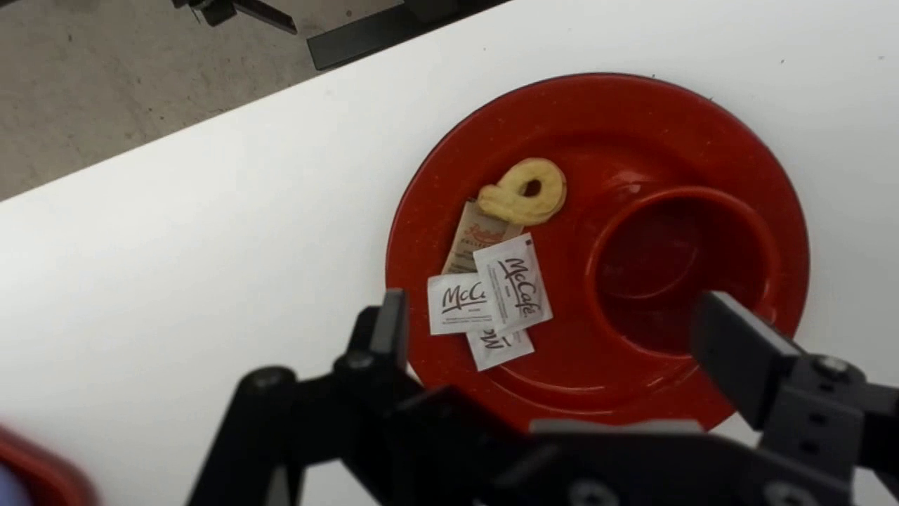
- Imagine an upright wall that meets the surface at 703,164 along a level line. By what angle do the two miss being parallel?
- 68 deg
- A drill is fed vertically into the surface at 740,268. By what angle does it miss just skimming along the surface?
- 6 deg
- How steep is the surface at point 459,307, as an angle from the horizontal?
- 9 deg
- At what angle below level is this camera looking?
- 73 deg
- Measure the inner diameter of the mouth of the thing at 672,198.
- 84 mm
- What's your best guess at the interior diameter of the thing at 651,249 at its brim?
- 83 mm
